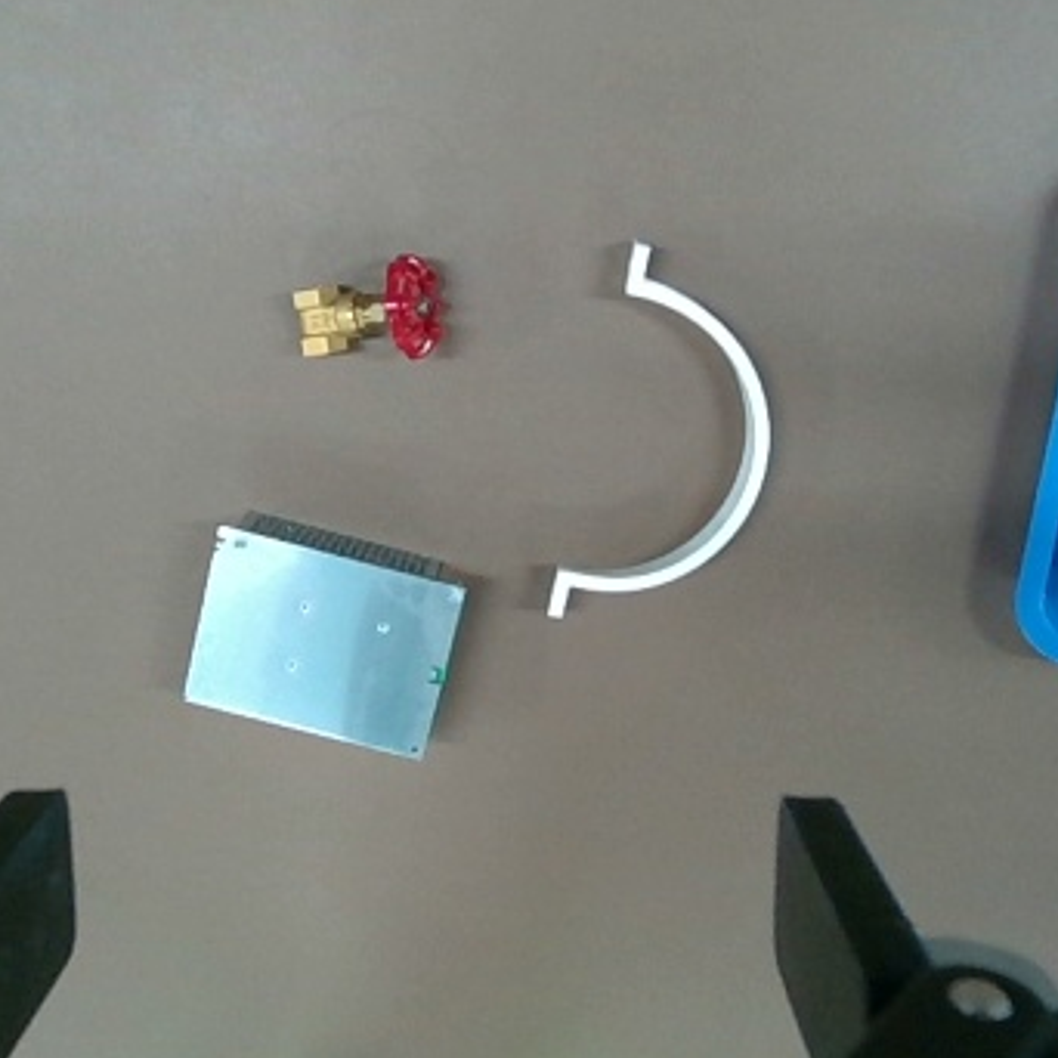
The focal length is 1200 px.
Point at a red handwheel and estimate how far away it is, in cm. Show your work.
Position in the image: (416, 304)
Edges: (414, 255), (414, 357)
Size in pixels = 357 - 255 = 102 px
Real size: about 5.0 cm
Depth = focal length * real size / size in pixels = 1200 * 5.0 / 102 = 58.8 cm
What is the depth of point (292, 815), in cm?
67.5
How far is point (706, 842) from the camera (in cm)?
66.9
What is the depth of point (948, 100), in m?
0.600
